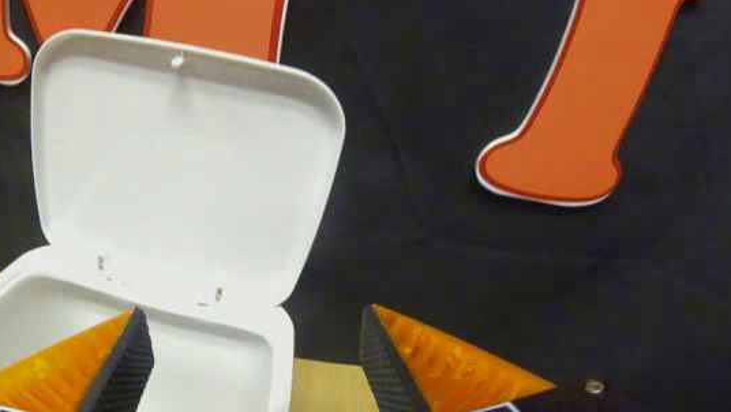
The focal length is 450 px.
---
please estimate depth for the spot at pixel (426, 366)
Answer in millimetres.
117mm
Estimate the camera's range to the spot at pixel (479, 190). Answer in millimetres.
368mm
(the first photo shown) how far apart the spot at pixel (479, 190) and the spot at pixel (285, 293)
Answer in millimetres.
187mm
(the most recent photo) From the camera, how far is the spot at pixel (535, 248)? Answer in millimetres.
421mm
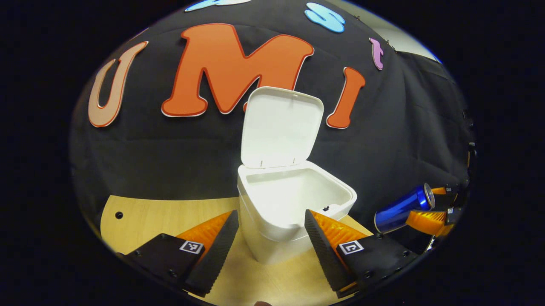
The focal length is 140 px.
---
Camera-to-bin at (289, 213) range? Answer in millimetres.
401mm
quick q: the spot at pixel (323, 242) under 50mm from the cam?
no
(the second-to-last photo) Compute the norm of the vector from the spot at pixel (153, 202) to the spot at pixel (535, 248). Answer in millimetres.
355mm
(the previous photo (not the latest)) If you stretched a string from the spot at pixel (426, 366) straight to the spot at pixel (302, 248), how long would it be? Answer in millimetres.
169mm
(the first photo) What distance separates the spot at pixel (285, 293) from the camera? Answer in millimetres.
294mm
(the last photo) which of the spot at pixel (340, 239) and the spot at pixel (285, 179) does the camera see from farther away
the spot at pixel (285, 179)
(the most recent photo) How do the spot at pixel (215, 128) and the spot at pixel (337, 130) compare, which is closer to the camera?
the spot at pixel (215, 128)
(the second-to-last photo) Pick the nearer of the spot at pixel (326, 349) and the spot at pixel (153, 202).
the spot at pixel (153, 202)
